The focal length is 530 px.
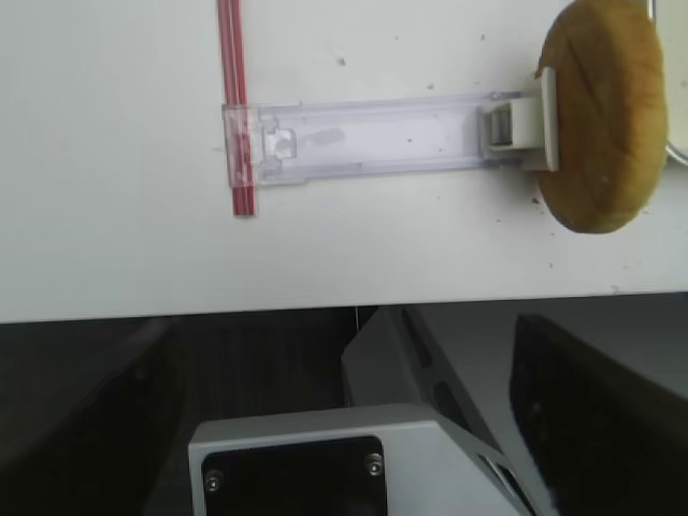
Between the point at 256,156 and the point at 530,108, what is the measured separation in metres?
0.124

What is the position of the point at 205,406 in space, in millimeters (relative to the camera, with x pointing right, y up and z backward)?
(-263, -327, -999)

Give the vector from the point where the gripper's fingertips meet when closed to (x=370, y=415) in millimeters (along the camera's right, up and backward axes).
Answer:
(11, -60, -134)

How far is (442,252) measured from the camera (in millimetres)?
258

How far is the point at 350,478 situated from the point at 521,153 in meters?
0.160

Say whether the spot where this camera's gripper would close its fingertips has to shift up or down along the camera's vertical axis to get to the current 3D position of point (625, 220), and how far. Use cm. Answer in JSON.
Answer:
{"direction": "up", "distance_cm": 3.2}

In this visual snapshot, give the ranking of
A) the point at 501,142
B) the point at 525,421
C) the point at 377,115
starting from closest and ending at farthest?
the point at 525,421
the point at 501,142
the point at 377,115

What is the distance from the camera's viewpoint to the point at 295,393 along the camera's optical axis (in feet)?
3.262

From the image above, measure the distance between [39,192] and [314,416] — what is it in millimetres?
170

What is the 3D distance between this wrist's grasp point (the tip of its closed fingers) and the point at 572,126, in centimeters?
13.1

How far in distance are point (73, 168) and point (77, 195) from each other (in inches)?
0.50

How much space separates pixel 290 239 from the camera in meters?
0.257

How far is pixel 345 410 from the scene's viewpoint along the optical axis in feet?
0.860

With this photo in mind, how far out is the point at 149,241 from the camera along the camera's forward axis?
0.257 meters

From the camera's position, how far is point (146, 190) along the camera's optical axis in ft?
0.833

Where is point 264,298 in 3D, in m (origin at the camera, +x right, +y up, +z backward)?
(-0.040, -0.032, -0.260)

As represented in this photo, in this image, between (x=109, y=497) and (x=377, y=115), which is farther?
(x=377, y=115)

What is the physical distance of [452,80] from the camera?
249 mm

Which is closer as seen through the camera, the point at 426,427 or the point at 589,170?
the point at 589,170

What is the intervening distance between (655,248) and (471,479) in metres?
0.143

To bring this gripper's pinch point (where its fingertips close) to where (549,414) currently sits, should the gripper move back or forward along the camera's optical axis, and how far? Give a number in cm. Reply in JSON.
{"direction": "back", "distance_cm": 1.9}

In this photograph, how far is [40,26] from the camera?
0.246 metres

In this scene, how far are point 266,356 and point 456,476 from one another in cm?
76.5

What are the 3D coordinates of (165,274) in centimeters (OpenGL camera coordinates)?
(-8.8, -2.0, -25.9)

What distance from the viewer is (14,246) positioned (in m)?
0.257

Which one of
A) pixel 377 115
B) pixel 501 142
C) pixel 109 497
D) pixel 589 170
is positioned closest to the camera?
pixel 109 497

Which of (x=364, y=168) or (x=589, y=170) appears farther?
(x=364, y=168)
